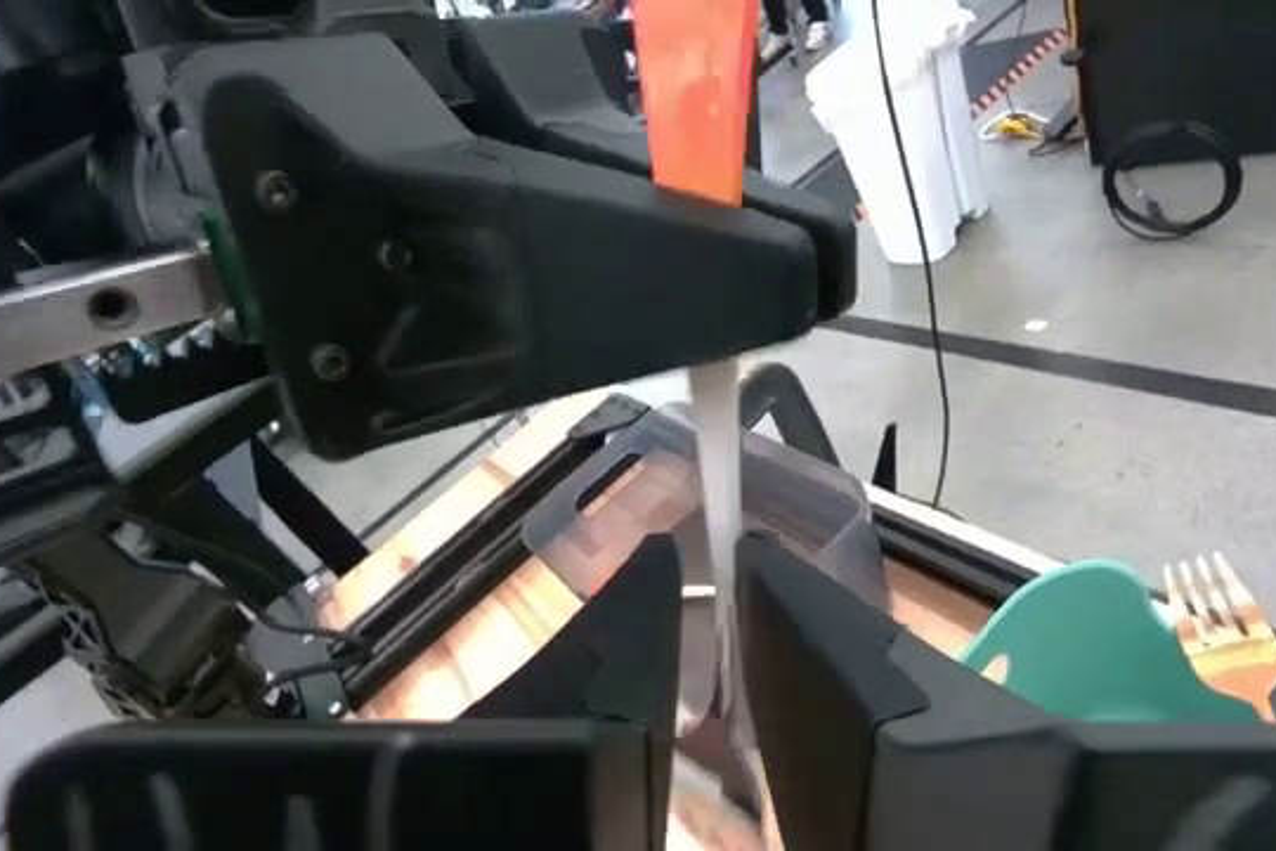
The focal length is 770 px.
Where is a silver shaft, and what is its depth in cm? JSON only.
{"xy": [719, 462], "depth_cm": 10.5}
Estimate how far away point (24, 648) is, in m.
0.846
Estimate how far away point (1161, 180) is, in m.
1.958
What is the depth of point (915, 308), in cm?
212.2
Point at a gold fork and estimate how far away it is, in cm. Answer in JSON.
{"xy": [1215, 627], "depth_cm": 27.1}
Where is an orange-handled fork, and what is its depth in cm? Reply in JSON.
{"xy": [695, 95], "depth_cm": 8.9}
